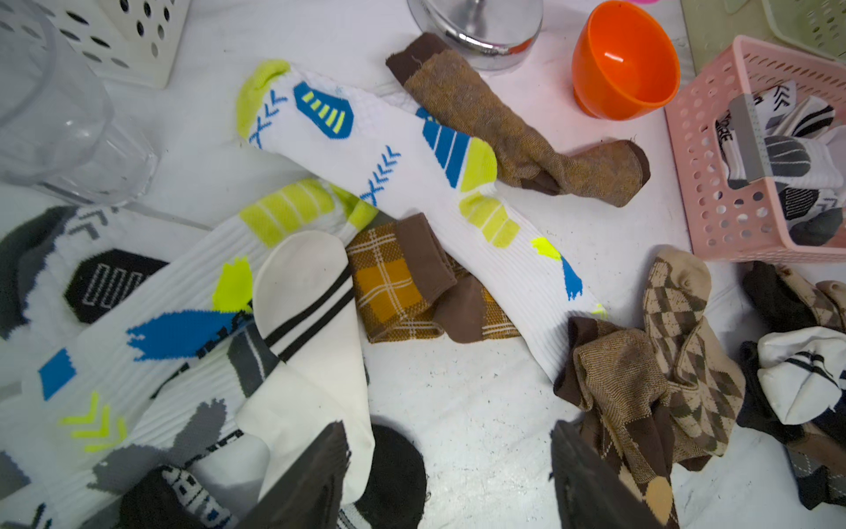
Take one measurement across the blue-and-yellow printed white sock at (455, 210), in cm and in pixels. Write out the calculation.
Physical size ≈ 31.9 cm
Endpoints: (265, 63), (586, 313)
Size in the image = √((586 - 265)² + (313 - 63)²) = 407 px
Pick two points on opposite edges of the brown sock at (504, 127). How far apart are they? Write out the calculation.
Physical size ≈ 25.8 cm
Endpoints: (386, 63), (632, 196)
Size in the image = √((632 - 386)² + (196 - 63)²) = 280 px
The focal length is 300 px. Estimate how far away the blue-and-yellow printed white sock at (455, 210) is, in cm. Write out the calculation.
Distance from the camera = focal length × physical size / size in the image = 300 × 31.9 / 407 = 23.5 cm
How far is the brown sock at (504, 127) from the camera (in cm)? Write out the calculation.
Distance from the camera = focal length × physical size / size in the image = 300 × 25.8 / 280 = 27.6 cm
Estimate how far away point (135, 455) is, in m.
0.172
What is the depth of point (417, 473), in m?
0.208
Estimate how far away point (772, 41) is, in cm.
32.6
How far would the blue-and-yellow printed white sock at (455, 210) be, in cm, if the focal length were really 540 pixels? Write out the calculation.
Distance from the camera = focal length × physical size / size in the image = 540 × 31.9 / 407 = 42.3 cm
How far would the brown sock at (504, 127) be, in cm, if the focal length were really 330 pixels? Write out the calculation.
Distance from the camera = focal length × physical size / size in the image = 330 × 25.8 / 280 = 30.4 cm
